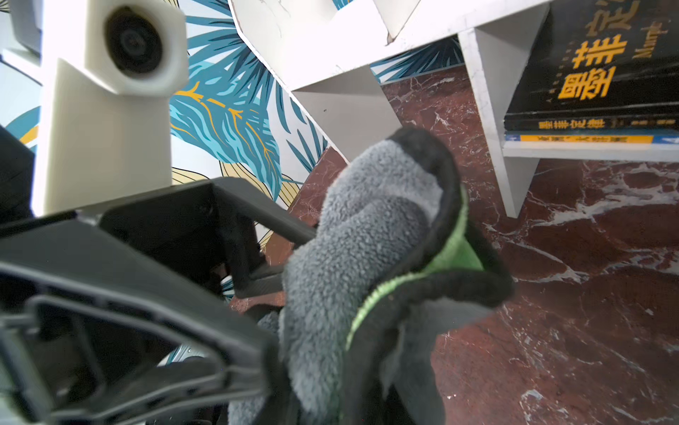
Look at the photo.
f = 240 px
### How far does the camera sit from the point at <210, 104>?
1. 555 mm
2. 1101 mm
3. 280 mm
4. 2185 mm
1

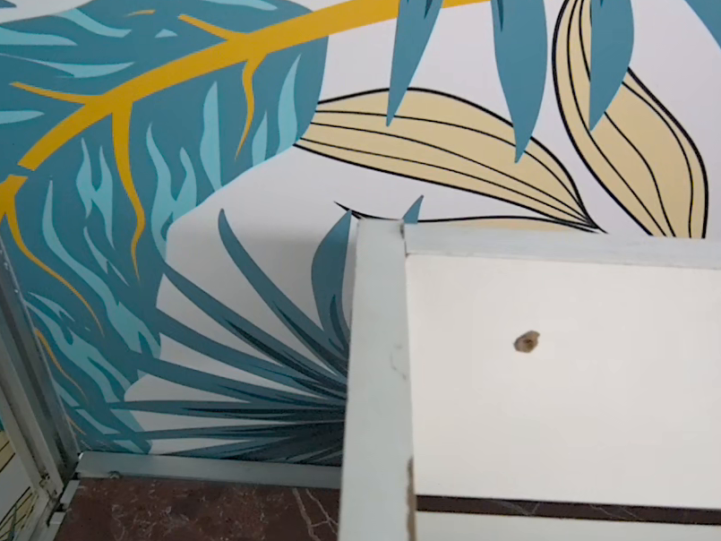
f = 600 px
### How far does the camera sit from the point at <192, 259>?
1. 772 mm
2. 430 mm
2

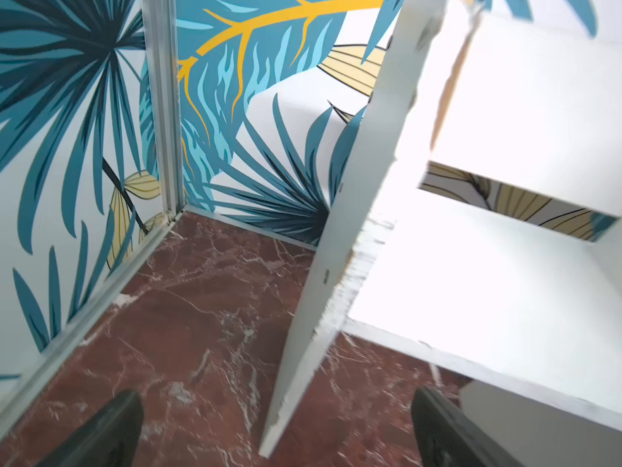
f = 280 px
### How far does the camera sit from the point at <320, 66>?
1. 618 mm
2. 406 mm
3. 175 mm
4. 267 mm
2

